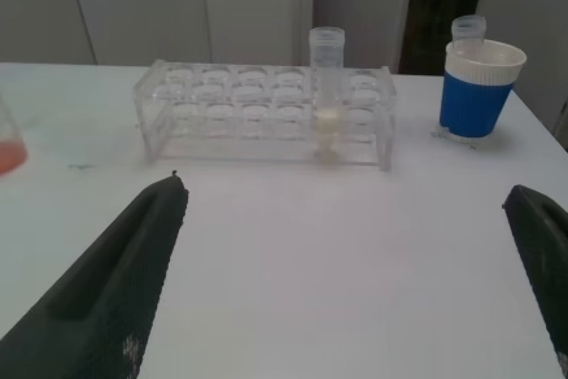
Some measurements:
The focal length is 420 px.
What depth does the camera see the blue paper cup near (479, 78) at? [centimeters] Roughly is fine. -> It's 40 cm away.
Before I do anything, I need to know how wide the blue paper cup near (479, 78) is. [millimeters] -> Somewhere near 61 mm.
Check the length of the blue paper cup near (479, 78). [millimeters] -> It comes to about 98 mm.
